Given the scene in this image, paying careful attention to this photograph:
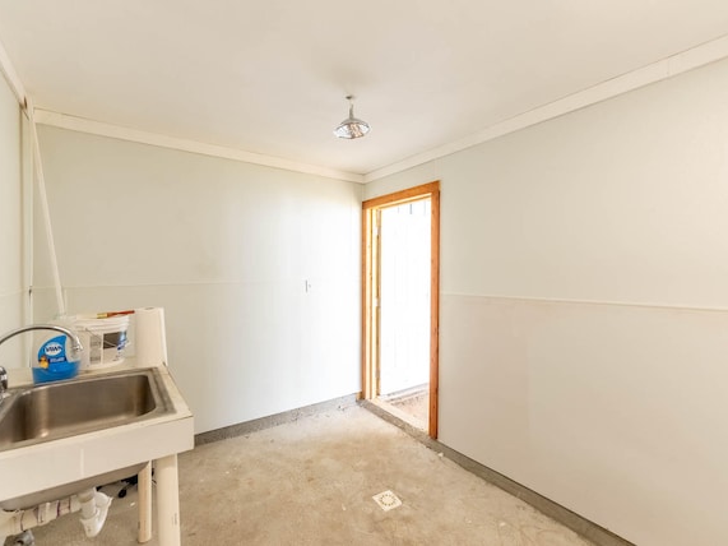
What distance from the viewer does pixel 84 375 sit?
4.76ft

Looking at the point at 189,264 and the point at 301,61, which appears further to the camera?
the point at 189,264

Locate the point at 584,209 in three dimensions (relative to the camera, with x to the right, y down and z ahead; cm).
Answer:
(119, -34, 186)

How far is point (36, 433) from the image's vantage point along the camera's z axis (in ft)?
4.20

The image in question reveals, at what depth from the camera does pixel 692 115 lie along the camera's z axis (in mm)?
1525

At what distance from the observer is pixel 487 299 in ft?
7.67

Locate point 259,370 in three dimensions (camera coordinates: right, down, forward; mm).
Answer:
(-884, 827, 2909)

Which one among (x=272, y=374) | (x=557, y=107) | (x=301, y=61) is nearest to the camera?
(x=301, y=61)

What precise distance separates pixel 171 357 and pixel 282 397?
989 millimetres

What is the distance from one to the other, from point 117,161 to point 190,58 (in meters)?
1.16

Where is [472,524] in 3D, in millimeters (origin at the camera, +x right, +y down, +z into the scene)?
(590, 1372, 1878)

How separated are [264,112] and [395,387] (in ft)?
9.64

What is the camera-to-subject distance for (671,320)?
158 cm

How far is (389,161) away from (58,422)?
2.74 meters

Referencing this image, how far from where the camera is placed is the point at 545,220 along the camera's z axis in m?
2.03

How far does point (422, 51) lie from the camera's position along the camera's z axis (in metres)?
1.54

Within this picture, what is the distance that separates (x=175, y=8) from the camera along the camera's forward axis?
129 cm

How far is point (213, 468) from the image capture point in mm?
2351

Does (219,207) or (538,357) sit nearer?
(538,357)

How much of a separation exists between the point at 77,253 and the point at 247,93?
151 centimetres

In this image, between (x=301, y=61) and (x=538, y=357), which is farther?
(x=538, y=357)

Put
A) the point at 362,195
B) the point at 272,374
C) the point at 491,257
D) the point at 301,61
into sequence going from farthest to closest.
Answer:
1. the point at 362,195
2. the point at 272,374
3. the point at 491,257
4. the point at 301,61

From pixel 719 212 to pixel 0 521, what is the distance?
2.77m
